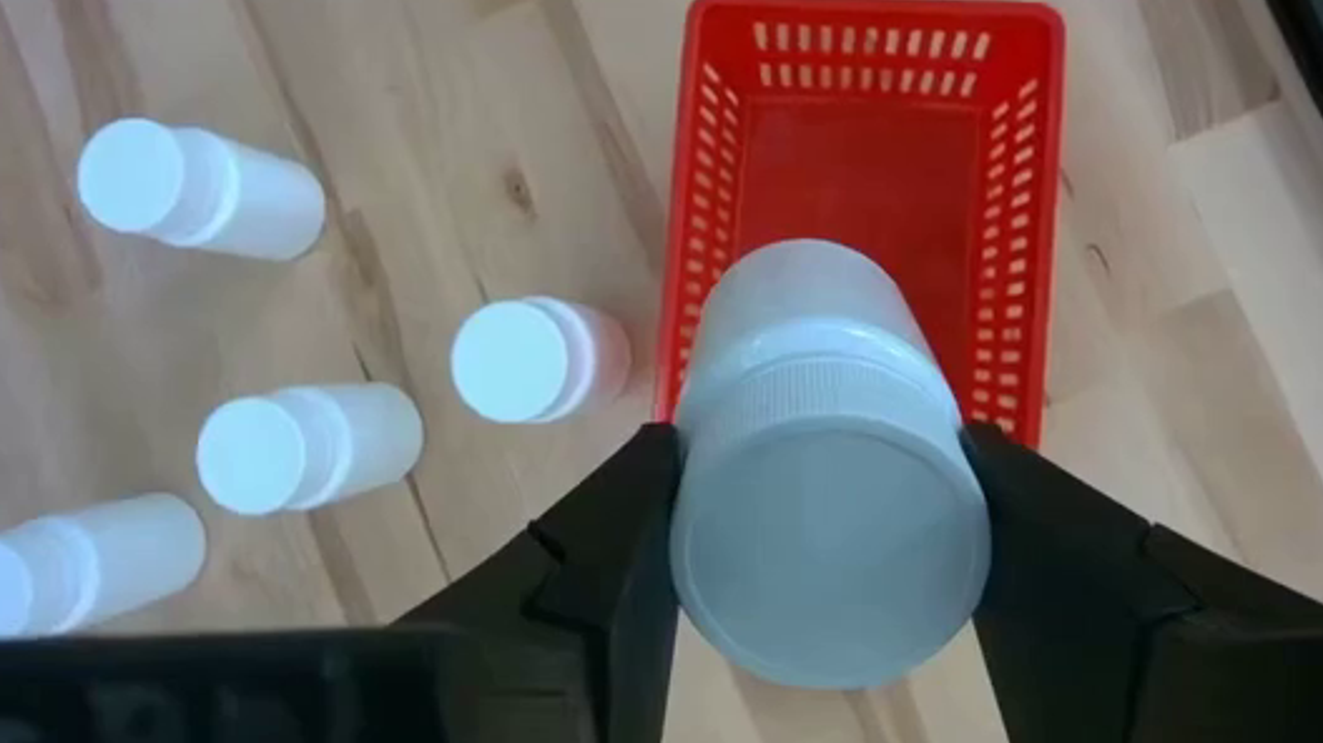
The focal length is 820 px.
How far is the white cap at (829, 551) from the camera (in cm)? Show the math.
Physical size ~ 3.8 cm
Opposite edges: (829, 357), (829, 686)
Size in pixels = 686 - 357 = 329 px
Distance from the camera = focal length * physical size / size in pixels = 820 * 3.8 / 329 = 9.5 cm
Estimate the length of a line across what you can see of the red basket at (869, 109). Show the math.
Physical size ~ 11.2 cm
Opposite edges: (673, 199), (1052, 225)
Size in pixels = sqrt((1052 - 673)**2 + (225 - 199)**2) = 380 px
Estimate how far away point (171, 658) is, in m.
0.034
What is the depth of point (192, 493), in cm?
32.1
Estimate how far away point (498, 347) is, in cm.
23.9
